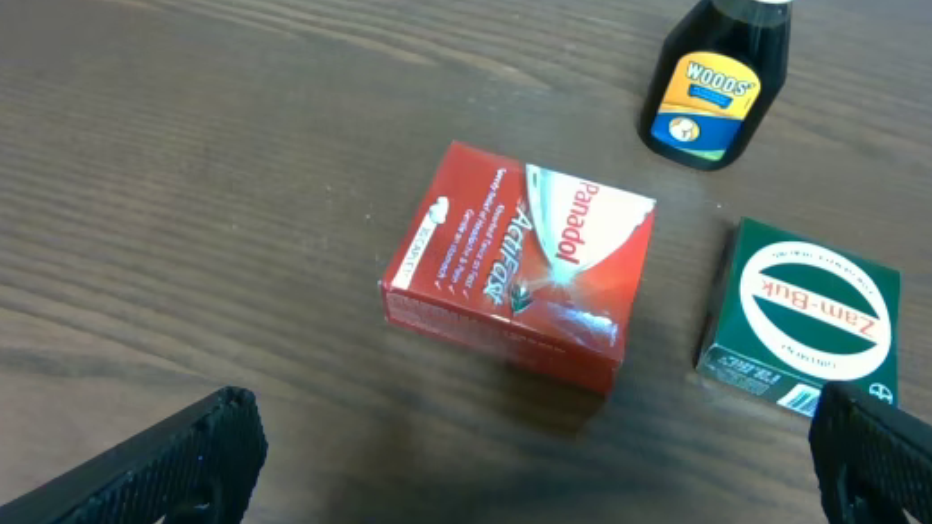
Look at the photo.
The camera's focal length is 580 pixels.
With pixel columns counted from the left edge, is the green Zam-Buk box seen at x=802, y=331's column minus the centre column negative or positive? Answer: positive
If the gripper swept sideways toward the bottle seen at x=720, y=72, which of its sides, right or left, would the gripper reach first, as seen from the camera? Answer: left
